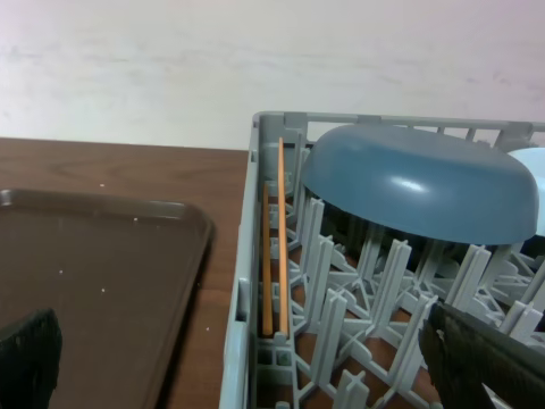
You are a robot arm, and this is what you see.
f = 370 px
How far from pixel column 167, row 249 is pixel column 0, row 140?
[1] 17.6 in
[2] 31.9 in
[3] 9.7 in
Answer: [1] 17.6 in
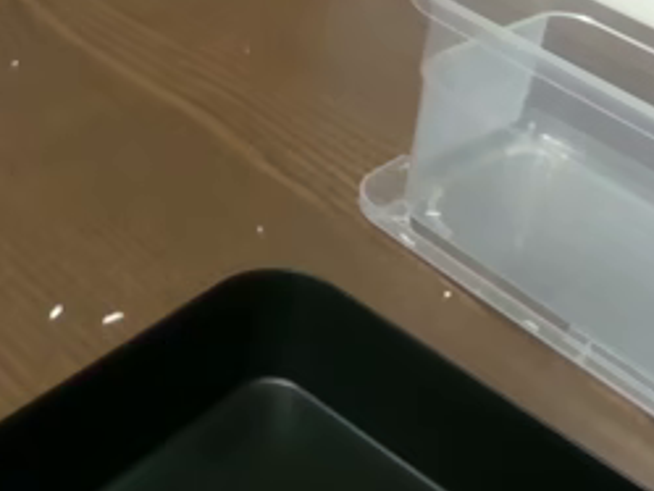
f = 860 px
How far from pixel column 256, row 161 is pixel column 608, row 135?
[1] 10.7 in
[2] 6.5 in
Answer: [2] 6.5 in
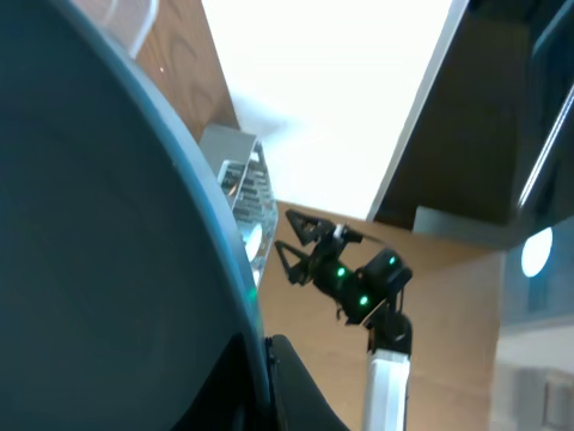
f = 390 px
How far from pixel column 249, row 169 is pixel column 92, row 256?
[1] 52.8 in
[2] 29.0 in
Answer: [2] 29.0 in
